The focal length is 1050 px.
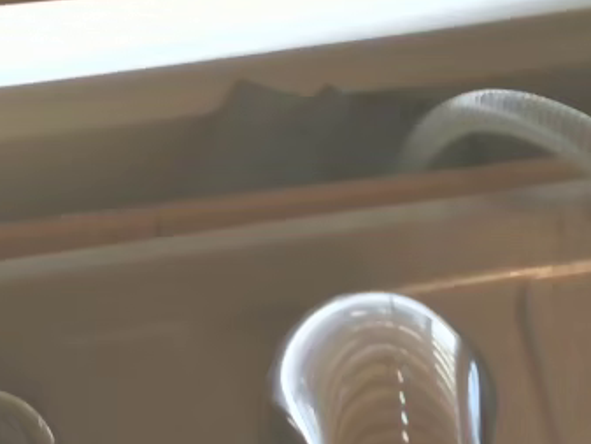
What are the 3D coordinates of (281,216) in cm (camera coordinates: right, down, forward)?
(-0.4, -0.2, 33.5)

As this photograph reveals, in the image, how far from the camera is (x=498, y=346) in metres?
0.304

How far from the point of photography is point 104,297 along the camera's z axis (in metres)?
0.311

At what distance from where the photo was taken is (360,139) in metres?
0.455

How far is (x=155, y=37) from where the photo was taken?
0.428 meters

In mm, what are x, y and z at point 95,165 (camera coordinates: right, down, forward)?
(-89, -25, 468)

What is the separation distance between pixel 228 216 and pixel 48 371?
0.245ft

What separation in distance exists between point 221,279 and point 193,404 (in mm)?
38

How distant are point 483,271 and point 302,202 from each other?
63mm

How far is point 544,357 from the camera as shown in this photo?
0.302 metres

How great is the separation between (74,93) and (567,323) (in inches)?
8.98

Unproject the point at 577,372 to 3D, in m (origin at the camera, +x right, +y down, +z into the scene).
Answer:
(0.081, 0.043, 0.301)

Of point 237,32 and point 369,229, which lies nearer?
point 369,229

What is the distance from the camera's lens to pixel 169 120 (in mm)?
453

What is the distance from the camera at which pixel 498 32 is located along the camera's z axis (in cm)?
43.6

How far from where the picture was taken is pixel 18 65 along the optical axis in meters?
0.427

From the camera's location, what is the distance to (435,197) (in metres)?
0.339

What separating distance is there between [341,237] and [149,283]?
0.059 metres

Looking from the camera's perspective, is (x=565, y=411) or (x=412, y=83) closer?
(x=565, y=411)

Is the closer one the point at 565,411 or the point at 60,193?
the point at 565,411

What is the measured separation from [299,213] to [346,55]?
0.404ft
